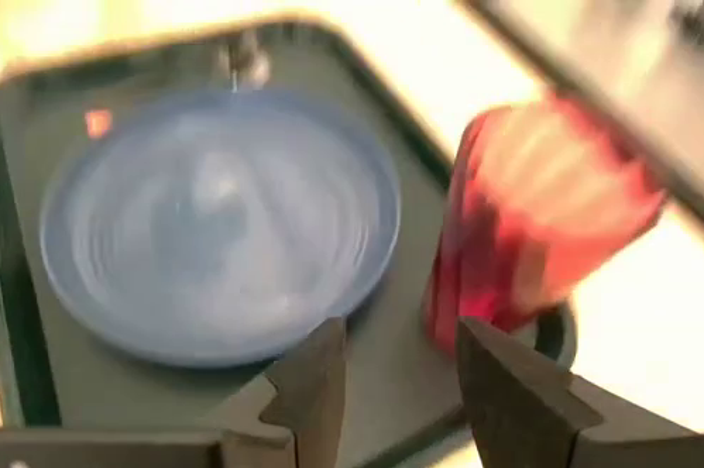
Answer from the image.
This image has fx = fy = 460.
What are the coordinates, in cm, of the red cup in a camera-centered frame with axes x right, y down, z forward?
Answer:
(6.4, -0.8, 18.5)
